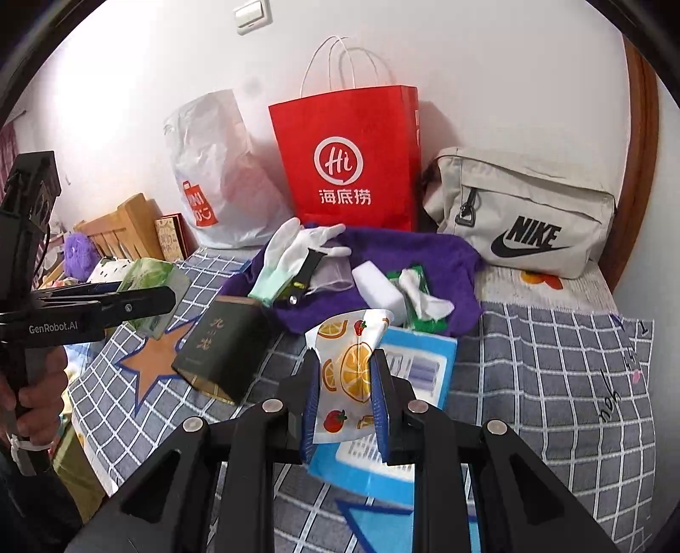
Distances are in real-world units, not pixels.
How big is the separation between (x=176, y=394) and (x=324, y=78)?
587mm

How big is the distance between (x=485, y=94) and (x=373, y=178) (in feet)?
0.89

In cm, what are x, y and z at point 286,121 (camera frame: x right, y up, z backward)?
(-9.8, 27.9, -36.3)

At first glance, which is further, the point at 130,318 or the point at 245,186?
the point at 245,186

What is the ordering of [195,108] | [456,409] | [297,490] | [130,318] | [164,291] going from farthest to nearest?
[195,108]
[456,409]
[297,490]
[164,291]
[130,318]

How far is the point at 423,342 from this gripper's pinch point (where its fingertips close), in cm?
12.5

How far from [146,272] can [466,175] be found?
41.4cm

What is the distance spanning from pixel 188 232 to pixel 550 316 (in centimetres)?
102.6

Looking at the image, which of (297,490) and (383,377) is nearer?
(383,377)

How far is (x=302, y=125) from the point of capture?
1.178 feet

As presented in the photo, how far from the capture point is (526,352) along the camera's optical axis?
0.26 metres

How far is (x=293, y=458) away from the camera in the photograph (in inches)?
2.45

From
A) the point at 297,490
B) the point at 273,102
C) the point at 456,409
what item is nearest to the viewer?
the point at 297,490

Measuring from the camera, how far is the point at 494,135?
36.1 cm

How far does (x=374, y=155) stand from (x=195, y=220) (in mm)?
387

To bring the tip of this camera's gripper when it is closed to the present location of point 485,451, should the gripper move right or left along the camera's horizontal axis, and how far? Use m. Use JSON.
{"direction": "right", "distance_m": 0.038}

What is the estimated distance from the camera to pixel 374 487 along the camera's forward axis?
0.483 feet

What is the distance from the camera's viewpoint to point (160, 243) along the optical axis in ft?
2.70

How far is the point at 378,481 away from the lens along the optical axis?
150mm

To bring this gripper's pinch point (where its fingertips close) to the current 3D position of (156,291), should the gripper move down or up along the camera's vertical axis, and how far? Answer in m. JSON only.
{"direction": "up", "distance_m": 0.035}

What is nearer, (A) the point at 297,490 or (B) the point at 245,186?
(A) the point at 297,490

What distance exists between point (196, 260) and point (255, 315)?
322 mm

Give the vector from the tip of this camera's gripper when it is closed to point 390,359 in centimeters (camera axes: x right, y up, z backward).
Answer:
(3.8, -2.5, -9.5)

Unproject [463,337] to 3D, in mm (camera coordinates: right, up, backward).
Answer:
(146, -59, -298)

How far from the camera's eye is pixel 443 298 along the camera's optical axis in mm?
331

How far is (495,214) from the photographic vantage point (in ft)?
1.09

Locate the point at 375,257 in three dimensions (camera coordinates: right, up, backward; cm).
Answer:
(4.9, 5.3, -42.8)
